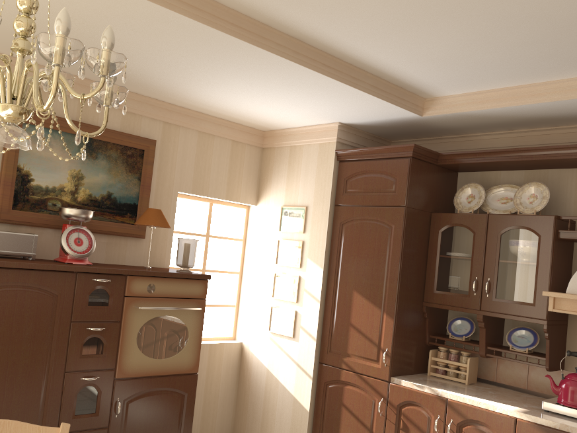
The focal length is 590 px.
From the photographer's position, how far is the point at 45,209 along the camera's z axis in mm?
3513

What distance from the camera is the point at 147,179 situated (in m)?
3.97

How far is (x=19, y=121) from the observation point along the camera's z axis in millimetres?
1360

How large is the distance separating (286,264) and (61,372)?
6.02ft

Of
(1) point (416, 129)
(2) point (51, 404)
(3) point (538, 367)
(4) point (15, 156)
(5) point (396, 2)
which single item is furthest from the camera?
(1) point (416, 129)

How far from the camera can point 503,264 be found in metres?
3.58

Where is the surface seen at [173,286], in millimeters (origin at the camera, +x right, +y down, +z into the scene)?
(-716, 436, 3621)

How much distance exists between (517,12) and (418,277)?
1920mm

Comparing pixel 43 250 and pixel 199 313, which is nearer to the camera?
pixel 43 250

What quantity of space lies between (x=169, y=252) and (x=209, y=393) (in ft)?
3.80

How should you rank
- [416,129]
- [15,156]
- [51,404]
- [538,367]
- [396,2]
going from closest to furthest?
[396,2] → [51,404] → [15,156] → [538,367] → [416,129]

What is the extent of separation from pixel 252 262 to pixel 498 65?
2426mm

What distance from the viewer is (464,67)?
122 inches

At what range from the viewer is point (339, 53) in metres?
3.07

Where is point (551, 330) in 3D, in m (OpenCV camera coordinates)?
(1.50, 0.65, 3.40)

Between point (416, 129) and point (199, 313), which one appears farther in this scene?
point (416, 129)

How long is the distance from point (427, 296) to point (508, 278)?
22.0 inches

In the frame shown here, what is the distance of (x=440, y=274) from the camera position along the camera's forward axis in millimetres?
3879

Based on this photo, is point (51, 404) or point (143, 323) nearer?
point (51, 404)

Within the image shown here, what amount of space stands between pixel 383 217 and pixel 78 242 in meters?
1.92

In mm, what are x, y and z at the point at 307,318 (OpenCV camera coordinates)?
(132, 736, 4204)

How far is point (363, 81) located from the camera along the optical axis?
3.35 m

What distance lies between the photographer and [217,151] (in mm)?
4443
